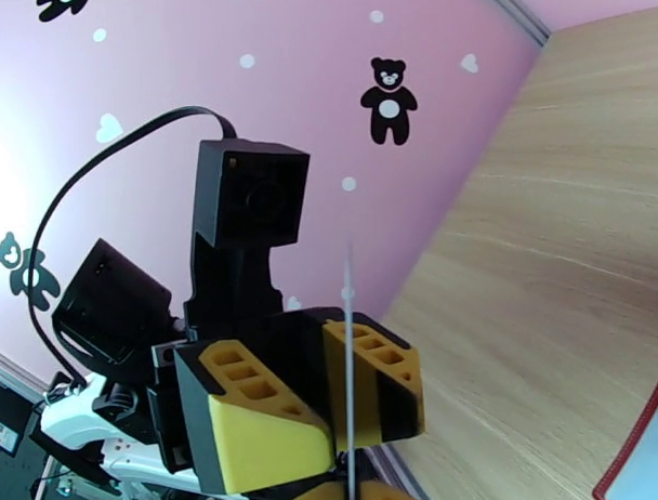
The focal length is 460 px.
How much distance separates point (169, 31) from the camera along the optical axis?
604 mm

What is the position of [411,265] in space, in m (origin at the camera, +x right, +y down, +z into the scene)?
(0.138, 0.026, 0.757)

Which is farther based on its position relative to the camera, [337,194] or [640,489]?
[337,194]

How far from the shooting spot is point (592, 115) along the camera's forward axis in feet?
1.58

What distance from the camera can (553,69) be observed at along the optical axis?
24.27 inches

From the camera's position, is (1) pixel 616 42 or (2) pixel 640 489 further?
(1) pixel 616 42

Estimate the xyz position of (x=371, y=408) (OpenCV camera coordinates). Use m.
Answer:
(0.016, 0.059, 0.162)

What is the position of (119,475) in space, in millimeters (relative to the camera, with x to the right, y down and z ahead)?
(-236, 244, 416)

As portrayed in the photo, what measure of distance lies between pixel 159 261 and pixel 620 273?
0.60m

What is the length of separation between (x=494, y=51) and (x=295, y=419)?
0.78m

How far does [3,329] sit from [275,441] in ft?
2.42

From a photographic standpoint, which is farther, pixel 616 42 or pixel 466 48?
pixel 466 48

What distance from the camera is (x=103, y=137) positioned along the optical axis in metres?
0.61

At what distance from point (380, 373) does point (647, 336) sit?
0.27 metres

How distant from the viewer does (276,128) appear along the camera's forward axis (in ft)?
2.21

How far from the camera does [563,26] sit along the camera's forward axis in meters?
0.65

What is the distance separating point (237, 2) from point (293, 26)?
9.9 cm

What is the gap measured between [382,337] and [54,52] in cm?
69.1

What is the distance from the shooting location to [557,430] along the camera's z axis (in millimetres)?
318

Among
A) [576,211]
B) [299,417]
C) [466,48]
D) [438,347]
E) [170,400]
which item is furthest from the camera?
[466,48]

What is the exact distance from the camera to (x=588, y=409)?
0.30 meters

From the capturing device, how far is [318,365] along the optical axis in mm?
190

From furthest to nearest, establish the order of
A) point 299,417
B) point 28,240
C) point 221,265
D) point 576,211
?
point 28,240, point 576,211, point 221,265, point 299,417
